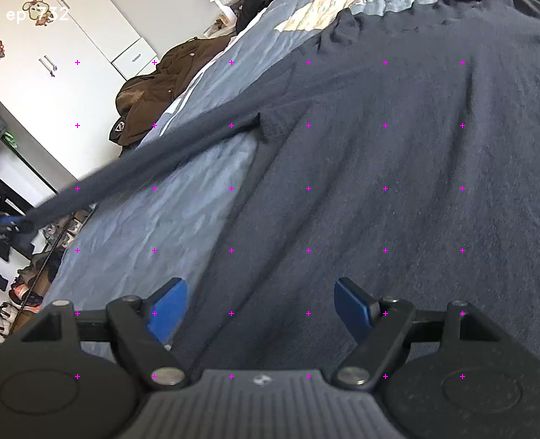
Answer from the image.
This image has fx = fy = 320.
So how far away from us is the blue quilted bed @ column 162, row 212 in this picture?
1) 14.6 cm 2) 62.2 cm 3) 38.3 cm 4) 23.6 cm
3
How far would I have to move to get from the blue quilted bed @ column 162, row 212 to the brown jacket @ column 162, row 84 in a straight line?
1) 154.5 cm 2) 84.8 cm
2
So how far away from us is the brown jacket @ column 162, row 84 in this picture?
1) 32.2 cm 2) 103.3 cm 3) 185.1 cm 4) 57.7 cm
2
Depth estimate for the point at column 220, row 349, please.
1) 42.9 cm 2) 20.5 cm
2
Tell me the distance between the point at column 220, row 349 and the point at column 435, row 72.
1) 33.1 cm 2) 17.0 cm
1
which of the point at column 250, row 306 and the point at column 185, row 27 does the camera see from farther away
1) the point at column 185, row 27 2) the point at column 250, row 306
1
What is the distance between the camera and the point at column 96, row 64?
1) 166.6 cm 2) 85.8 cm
1
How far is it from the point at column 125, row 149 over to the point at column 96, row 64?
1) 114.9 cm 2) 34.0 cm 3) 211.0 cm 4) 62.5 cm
1
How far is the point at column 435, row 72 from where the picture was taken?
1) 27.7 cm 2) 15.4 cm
1
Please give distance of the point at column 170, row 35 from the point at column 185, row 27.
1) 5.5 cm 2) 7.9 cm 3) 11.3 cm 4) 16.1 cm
4
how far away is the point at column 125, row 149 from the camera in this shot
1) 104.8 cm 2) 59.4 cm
1
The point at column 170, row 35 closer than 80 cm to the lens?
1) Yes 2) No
2
